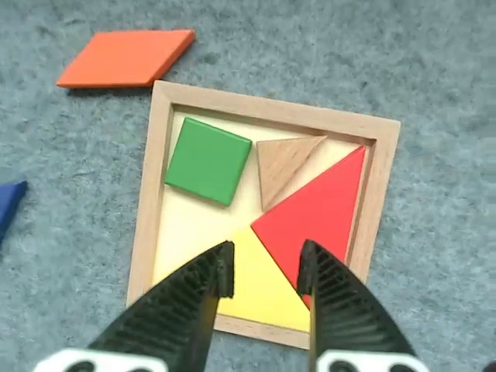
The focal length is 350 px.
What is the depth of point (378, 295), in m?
0.183
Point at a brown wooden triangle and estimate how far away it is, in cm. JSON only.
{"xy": [281, 156], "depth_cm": 16.9}
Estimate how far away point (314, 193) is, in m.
0.171
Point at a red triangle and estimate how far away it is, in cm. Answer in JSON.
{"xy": [315, 213], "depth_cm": 17.2}
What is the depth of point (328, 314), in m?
0.089
